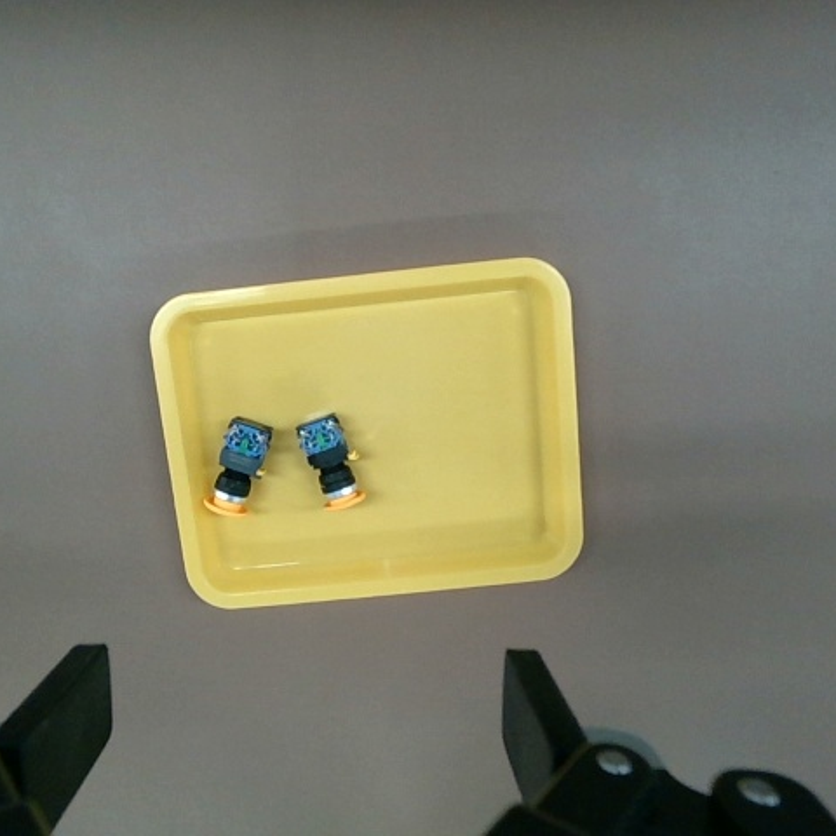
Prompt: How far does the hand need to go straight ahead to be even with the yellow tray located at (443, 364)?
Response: Approx. 40.4 cm.

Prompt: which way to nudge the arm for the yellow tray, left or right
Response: Right.

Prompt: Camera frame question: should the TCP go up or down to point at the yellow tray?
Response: Up.

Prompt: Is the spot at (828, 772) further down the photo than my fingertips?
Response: Yes.

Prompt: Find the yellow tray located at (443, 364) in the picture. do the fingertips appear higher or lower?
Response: Lower.

